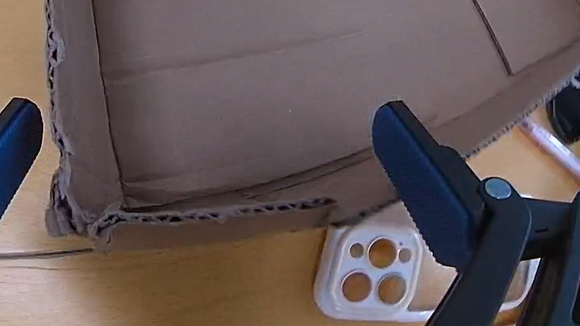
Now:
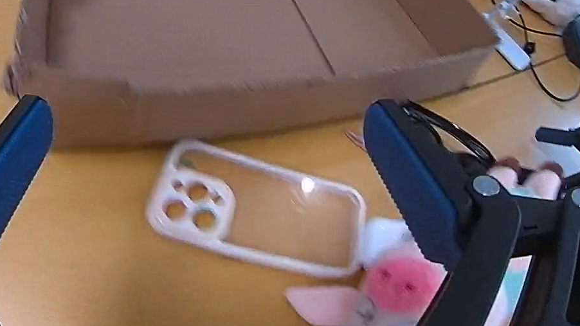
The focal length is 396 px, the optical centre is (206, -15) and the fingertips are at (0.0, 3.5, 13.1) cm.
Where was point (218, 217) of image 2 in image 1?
[406, 278]
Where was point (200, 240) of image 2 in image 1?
[386, 314]
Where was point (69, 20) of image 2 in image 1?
out of view
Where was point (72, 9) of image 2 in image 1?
out of view
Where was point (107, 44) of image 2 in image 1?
[192, 11]
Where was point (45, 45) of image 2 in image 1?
[95, 30]
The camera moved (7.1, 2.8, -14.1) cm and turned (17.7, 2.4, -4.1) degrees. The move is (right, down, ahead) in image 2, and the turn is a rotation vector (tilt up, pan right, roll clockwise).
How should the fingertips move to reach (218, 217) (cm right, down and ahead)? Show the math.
In image 1: (406, 278)
Lens distortion: too large to triangulate
Depth ≈ 22.4 cm
Right of the camera ≈ 0.8 cm
Down from the camera ≈ 14.9 cm
Offset = (right, down, depth) - fingertips = (0.8, 14.9, 22.4) - (0.0, 3.5, 13.1) = (0.8, 11.4, 9.3) cm
Would closing now pinch that exact spot? no
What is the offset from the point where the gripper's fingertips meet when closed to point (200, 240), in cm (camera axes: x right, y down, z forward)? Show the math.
In image 1: (386, 314)
Lens distortion: too large to triangulate
Depth ≈ 20.6 cm
Right of the camera ≈ -0.4 cm
Down from the camera ≈ 15.6 cm
Offset = (right, down, depth) - fingertips = (-0.4, 15.6, 20.6) - (0.0, 3.5, 13.1) = (-0.4, 12.1, 7.5) cm
Would closing now pinch that exact spot? no
